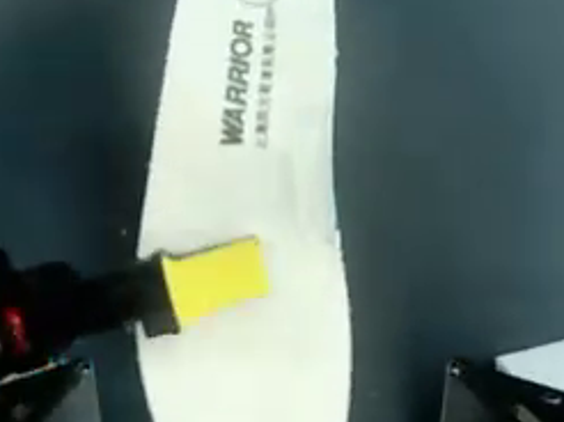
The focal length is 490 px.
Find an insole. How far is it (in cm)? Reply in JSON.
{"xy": [246, 388], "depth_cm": 17.6}
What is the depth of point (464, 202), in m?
0.354
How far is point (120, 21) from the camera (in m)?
0.361
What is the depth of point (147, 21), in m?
0.359
